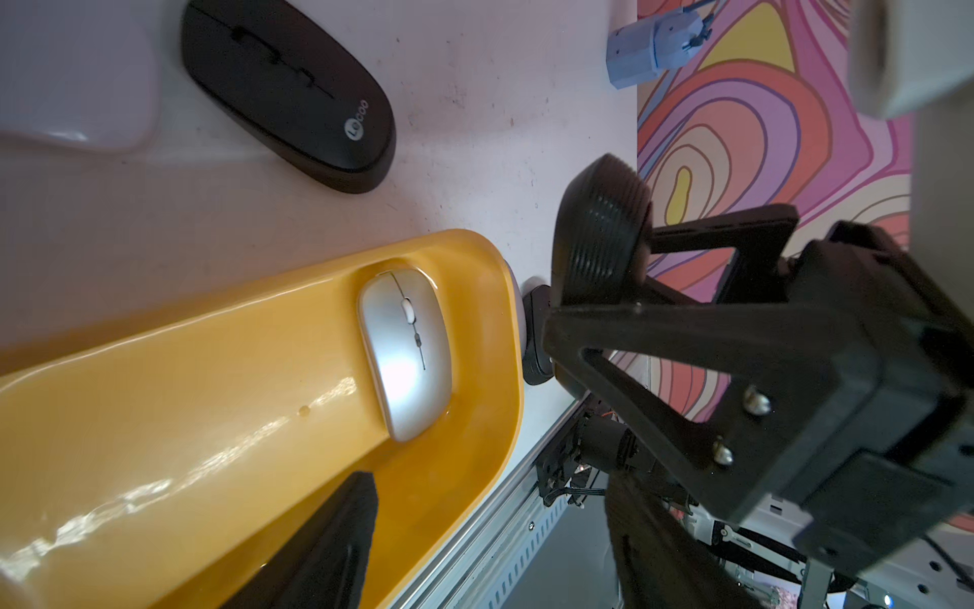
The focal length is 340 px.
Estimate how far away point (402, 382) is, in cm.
21.5
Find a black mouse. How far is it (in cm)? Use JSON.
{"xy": [275, 70], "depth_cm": 14.7}
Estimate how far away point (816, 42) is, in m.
0.416
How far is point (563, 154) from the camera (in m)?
0.370
